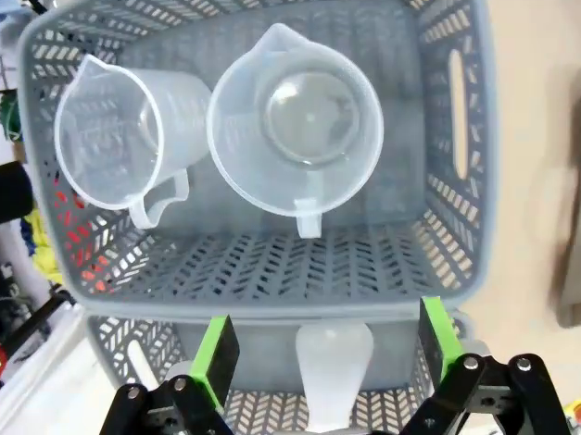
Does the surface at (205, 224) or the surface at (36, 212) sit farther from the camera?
the surface at (36, 212)
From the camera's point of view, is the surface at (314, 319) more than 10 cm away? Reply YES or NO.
YES
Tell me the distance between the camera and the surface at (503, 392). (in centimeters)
Roughly 7.5 cm from the viewpoint.
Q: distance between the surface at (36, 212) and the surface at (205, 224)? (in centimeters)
About 129.9 cm, straight-line.
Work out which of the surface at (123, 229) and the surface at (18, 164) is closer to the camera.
Going with the surface at (123, 229).
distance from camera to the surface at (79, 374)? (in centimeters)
The camera is 115.9 cm from the surface at (79, 374).
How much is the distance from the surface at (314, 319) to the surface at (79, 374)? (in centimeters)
My estimate is 148.4 cm.
